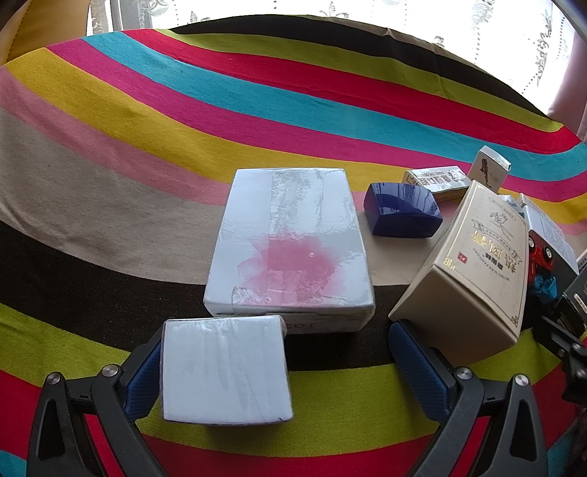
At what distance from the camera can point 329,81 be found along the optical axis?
0.837ft

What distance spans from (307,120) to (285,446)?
25.7cm

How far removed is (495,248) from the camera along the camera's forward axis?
0.251 ft

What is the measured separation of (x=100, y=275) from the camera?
11.6 cm

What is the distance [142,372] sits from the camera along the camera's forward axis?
0.07 metres

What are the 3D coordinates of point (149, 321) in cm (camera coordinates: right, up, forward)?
(-7.8, -4.4, 10.8)

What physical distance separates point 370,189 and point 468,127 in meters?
0.28

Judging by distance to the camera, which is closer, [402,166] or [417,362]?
[417,362]

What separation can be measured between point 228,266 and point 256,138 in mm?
150

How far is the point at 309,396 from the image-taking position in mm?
94

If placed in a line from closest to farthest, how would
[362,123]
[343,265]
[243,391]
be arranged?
[243,391] < [343,265] < [362,123]

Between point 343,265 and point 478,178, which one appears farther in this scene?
point 478,178

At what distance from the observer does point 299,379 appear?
9.8 cm

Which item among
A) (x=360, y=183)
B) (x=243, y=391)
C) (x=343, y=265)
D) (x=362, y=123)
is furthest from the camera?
(x=362, y=123)

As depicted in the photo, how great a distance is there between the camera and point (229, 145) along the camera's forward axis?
0.632 feet

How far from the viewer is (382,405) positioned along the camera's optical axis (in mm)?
90

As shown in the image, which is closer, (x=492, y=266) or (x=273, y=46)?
(x=492, y=266)

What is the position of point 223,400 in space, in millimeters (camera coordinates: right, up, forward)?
(-21, -49, 58)

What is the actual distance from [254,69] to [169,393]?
31.6cm

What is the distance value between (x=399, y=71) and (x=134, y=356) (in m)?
0.41

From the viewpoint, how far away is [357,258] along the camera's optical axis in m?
0.09

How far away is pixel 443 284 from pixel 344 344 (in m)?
0.06

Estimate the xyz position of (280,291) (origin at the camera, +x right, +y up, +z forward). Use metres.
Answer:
(-0.005, -0.019, 0.085)
